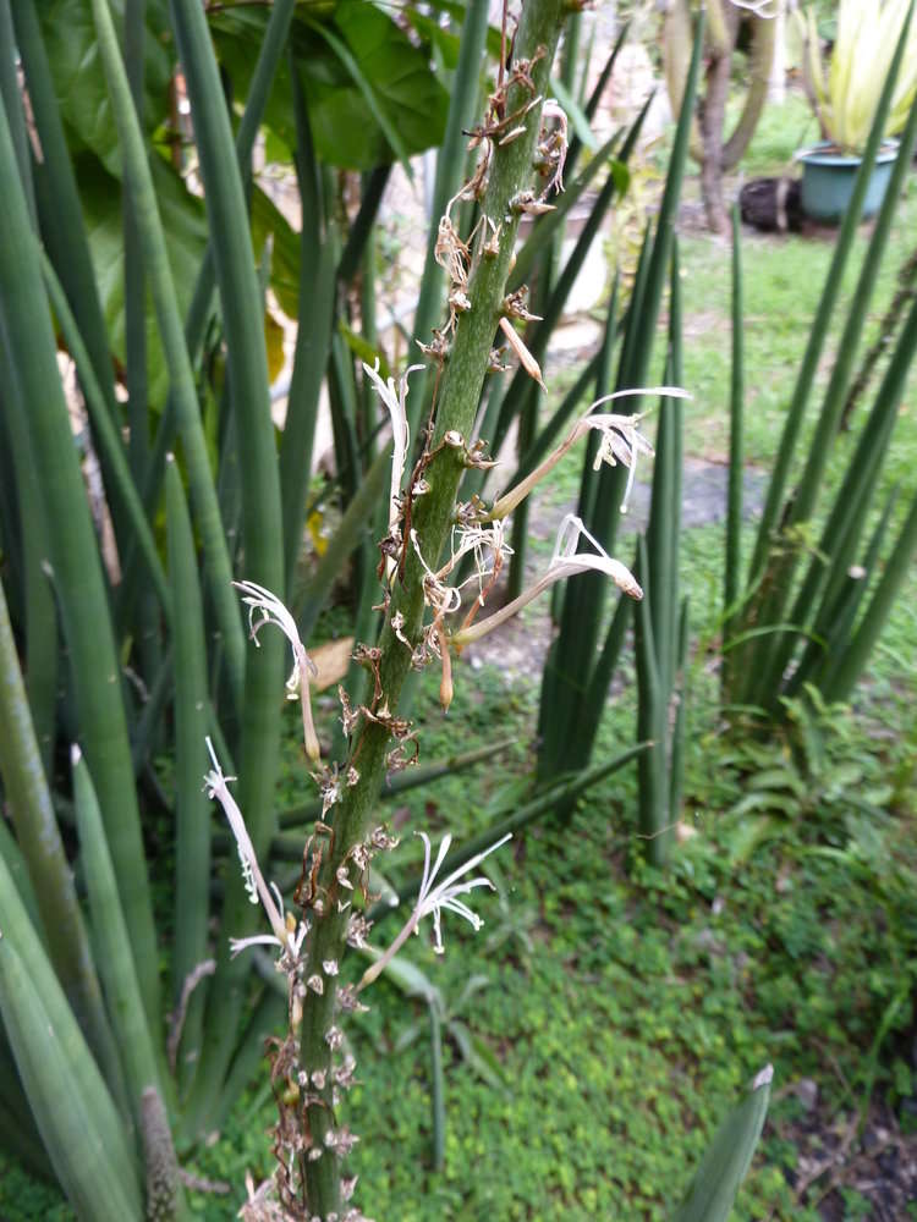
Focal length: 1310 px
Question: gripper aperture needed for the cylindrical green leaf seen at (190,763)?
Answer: Around 0.8 inches.

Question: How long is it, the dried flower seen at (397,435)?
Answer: Around 3.5 inches.

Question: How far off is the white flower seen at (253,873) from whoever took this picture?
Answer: Around 23.8 inches.

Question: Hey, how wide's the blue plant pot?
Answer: Around 10.9 inches.

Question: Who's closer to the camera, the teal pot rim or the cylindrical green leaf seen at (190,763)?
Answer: The cylindrical green leaf.

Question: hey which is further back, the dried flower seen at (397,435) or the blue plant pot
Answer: The blue plant pot.

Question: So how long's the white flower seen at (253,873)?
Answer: Around 4.3 inches.

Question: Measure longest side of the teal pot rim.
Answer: Around 11.4 inches.

